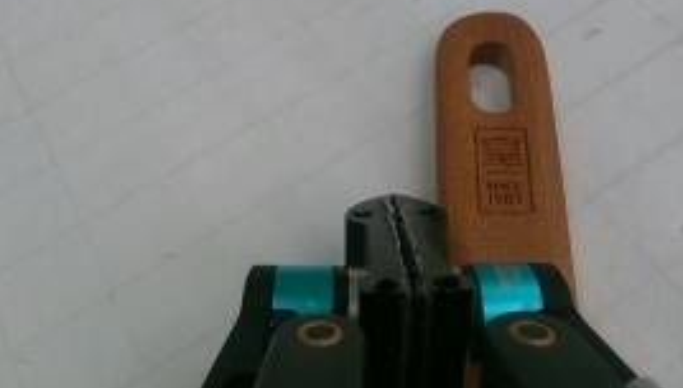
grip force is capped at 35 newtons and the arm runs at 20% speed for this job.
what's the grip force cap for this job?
35 newtons
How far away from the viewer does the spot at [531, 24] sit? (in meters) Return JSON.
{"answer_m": 0.141}
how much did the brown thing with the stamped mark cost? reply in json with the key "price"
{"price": "can't tell from the photo"}
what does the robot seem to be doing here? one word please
grasping
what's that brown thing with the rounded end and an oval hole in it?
it looks like the wooden handle of some tool or utensil.
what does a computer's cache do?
it keeps often-used data close at hand so it can be fetched faster.
